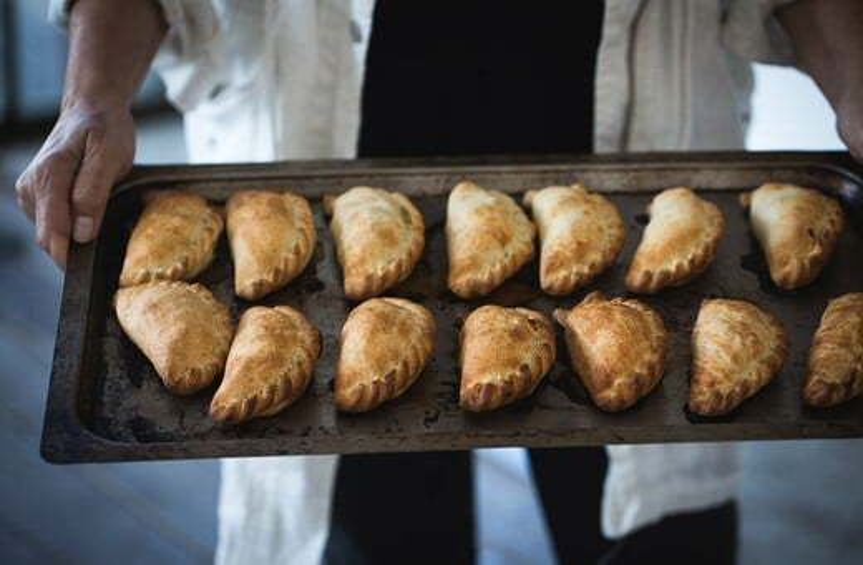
The golden brown pastry at (176, 331) is roughly 9.3 cm across.
The baked empanada at (614, 349) measures 8.5 cm across.
The depth of the baked empanada at (614, 349) is 119.8 cm.
